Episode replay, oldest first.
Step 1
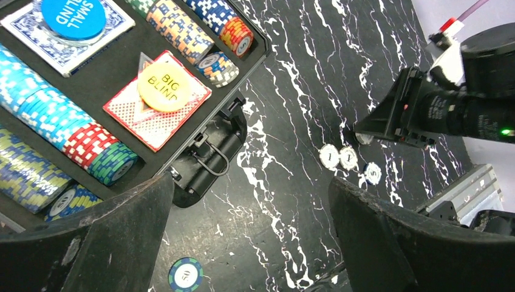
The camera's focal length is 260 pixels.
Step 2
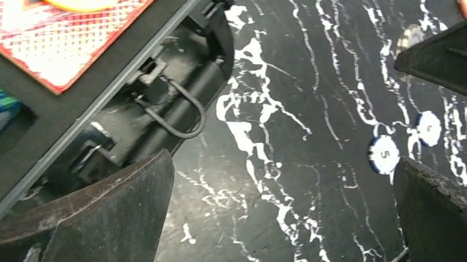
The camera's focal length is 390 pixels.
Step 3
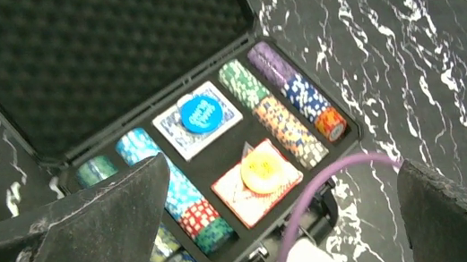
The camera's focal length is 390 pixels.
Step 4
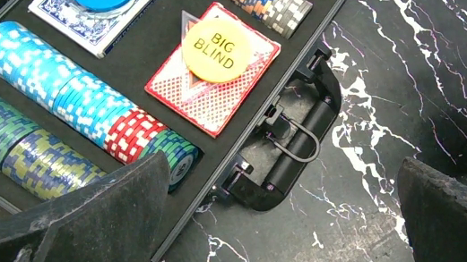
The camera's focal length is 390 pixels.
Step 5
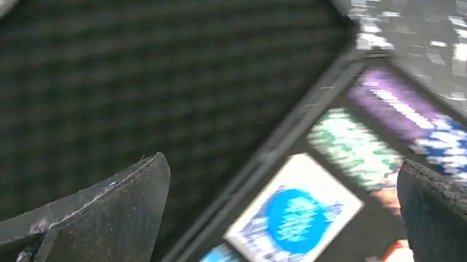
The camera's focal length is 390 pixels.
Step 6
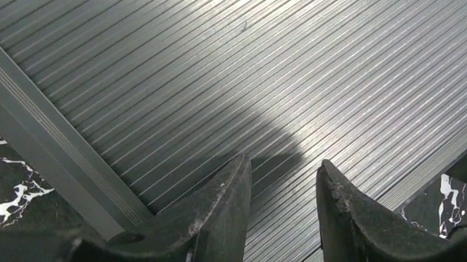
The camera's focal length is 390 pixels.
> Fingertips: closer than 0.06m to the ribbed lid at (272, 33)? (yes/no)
Yes.
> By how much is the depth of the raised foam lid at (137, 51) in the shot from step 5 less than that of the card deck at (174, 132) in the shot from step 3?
0.17m.
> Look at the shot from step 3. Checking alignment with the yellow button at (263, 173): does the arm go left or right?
Left.
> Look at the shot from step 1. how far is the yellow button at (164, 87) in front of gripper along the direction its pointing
0.13m.
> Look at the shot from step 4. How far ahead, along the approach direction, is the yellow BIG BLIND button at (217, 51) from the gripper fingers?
0.14m.
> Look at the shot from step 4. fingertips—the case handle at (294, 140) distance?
0.19m.
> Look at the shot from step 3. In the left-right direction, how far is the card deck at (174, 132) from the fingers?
0.13m to the left.
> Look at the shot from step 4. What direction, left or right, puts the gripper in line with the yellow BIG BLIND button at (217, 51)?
Left.
